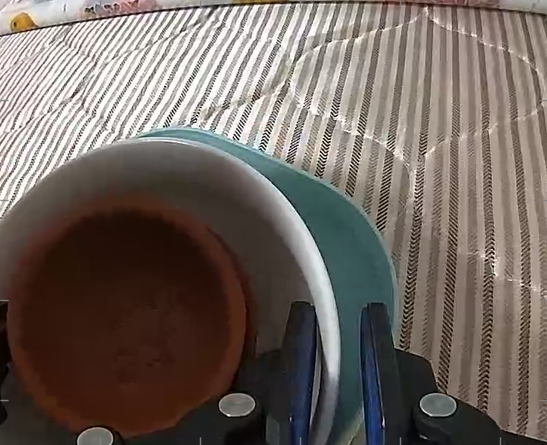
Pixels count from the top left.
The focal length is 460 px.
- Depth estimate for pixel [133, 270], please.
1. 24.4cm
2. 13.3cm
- 2
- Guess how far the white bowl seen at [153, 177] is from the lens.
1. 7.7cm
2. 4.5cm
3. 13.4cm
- 3
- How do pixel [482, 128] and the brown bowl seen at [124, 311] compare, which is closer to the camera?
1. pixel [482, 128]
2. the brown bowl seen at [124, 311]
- 2
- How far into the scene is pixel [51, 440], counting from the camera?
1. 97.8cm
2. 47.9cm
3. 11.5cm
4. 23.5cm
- 3
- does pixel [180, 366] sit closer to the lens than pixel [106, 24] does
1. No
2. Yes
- 2
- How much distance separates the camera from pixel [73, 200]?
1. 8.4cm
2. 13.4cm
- 2
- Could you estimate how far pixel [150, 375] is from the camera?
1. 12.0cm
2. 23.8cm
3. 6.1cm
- 1
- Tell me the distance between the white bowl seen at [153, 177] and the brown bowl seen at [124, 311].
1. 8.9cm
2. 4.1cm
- 2
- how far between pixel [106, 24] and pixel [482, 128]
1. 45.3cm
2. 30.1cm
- 2
